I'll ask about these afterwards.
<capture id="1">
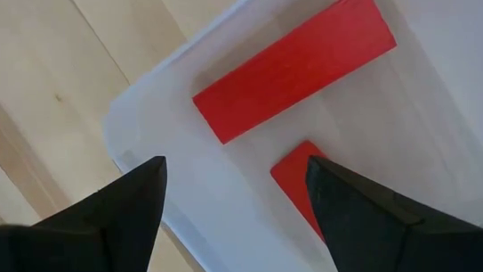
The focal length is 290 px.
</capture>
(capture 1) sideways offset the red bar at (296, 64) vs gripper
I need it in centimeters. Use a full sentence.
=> The left/right gap between the gripper fingers and the red bar at (296, 64) measures 2.8cm right.
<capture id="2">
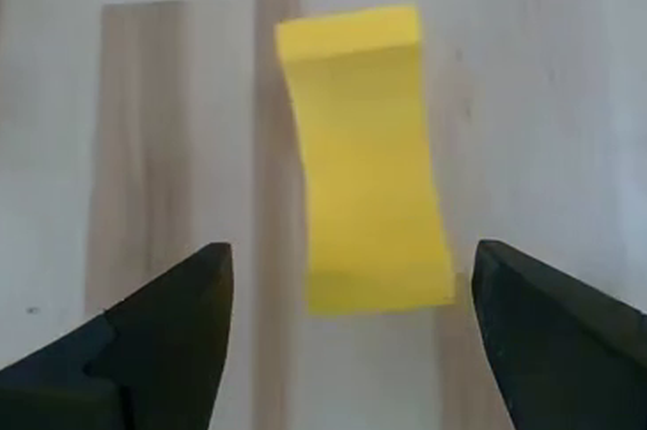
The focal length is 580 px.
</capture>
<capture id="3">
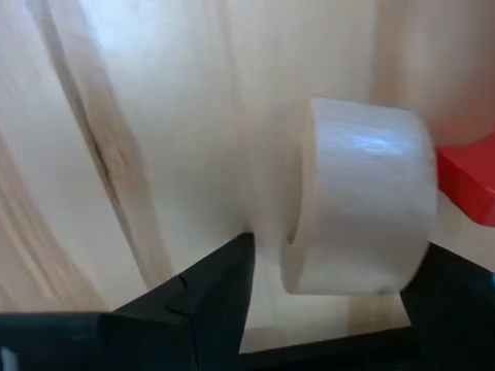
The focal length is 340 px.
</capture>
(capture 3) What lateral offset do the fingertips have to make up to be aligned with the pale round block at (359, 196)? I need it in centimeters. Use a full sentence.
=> Relative to the jaws, the side-to-side position of the pale round block at (359, 196) is 0.6cm right.
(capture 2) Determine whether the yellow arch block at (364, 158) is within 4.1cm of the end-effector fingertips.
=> yes
